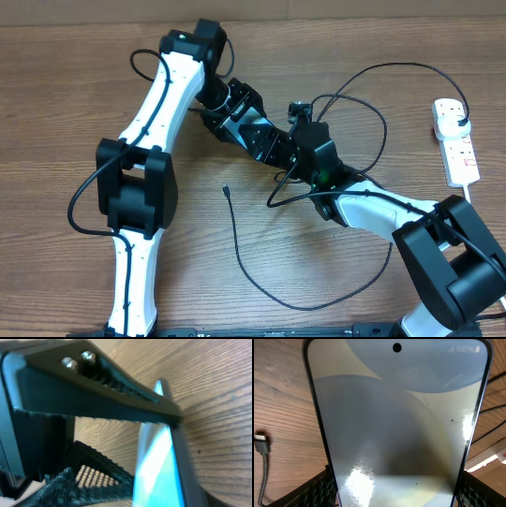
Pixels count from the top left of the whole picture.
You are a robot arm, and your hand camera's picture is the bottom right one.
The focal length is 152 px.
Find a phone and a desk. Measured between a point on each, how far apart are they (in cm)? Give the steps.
Phone: pixel (396, 409), depth ≈ 6.9 cm
Desk: pixel (281, 390), depth ≈ 12.1 cm
Difference in the image plane ≈ 9.6 cm
Depth difference = 12.1 - 6.9 = 5.2 cm
Straight-line distance = √(difference in the image plane² + depth difference²) = √(9.6² + 5.2²) = 10.9 cm
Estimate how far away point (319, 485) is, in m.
0.07
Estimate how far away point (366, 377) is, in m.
0.06
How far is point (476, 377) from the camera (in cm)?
6.2
